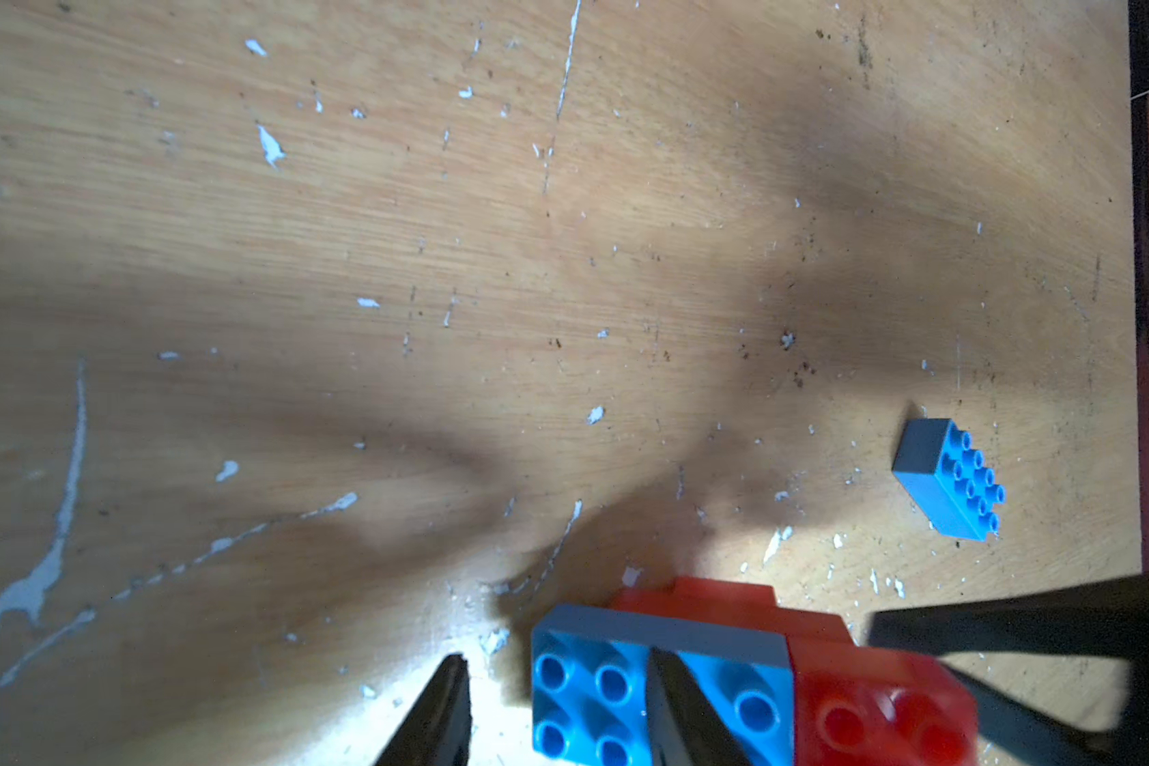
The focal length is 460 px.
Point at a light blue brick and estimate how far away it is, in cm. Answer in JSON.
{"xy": [942, 470], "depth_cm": 22.6}
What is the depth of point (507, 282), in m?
0.135
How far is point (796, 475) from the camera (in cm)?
19.9
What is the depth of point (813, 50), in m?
0.209
